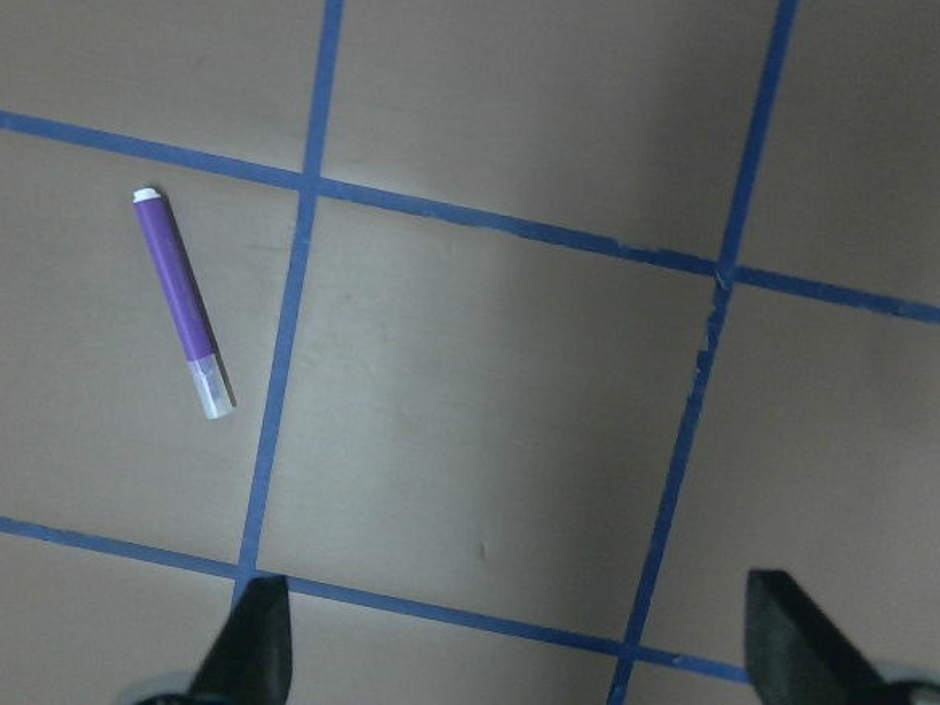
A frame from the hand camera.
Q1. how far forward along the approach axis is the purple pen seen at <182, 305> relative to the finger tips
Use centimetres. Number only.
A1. 26.8

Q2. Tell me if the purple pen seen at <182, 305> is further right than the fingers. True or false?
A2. False

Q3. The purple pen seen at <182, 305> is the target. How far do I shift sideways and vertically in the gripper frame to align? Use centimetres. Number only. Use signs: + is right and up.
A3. [-16.9, 3.7]

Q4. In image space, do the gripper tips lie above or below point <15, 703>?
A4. Above

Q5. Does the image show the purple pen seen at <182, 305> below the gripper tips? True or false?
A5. False

